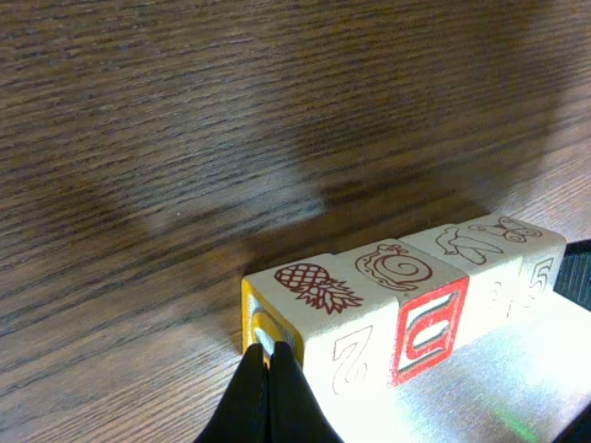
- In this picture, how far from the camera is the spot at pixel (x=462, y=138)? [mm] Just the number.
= 147
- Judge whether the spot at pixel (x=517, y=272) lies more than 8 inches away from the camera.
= no
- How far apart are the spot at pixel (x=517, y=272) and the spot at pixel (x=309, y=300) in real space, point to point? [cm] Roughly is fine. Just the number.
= 7
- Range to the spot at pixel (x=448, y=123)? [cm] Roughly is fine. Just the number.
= 14
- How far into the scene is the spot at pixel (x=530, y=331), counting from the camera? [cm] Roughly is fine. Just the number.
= 25
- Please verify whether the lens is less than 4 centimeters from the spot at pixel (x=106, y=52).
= no
